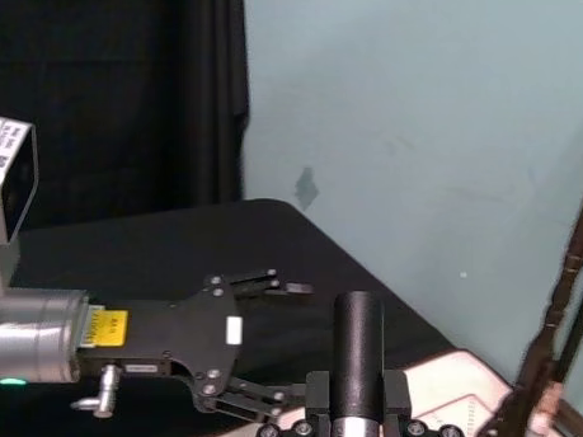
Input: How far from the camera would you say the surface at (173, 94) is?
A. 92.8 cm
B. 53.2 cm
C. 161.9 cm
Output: A. 92.8 cm
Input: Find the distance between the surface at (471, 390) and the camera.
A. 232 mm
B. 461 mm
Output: B. 461 mm
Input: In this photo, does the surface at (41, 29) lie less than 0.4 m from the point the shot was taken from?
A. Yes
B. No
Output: B. No
